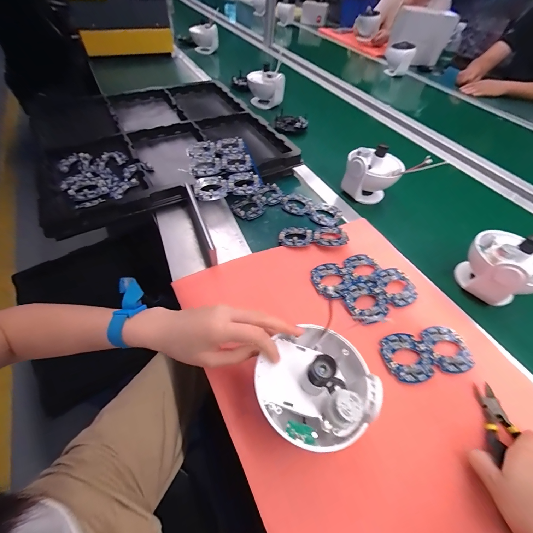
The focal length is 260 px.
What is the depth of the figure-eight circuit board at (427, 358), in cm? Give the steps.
Endpoints: (384, 363), (465, 344)
Physical size ~ 11.6 cm
Size in the image = sqrt((465 - 384)**2 + (363 - 344)**2) = 83 px
Distance = focal length * physical size / size in the image = 260 * 11.6 / 83 = 36.3 cm
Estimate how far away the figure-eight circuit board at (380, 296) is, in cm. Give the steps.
Endpoints: (347, 310), (407, 277)
Physical size ~ 10.9 cm
Size in the image = sqrt((407 - 347)**2 + (310 - 277)**2) = 68 px
Distance = focal length * physical size / size in the image = 260 * 10.9 / 68 = 41.7 cm
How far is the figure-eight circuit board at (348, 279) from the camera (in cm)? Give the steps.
Endpoints: (313, 285), (379, 267)
Physical size ~ 11.6 cm
Size in the image = sqrt((379 - 313)**2 + (285 - 267)**2) = 68 px
Distance = focal length * physical size / size in the image = 260 * 11.6 / 68 = 44.4 cm
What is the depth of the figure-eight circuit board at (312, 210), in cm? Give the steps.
Endpoints: (281, 200), (341, 221)
Physical size ~ 13.6 cm
Size in the image = sqrt((341 - 281)**2 + (221 - 200)**2) = 64 px
Distance = focal length * physical size / size in the image = 260 * 13.6 / 64 = 55.2 cm
